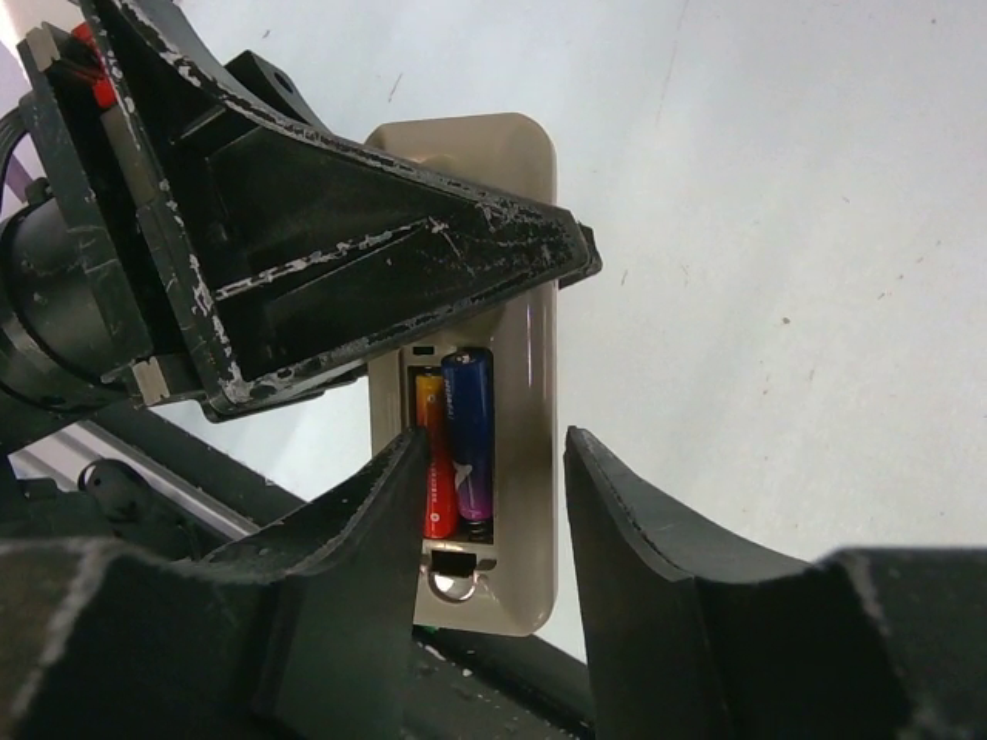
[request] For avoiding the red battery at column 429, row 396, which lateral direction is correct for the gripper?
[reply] Right
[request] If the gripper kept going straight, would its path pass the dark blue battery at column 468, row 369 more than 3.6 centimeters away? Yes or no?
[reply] No
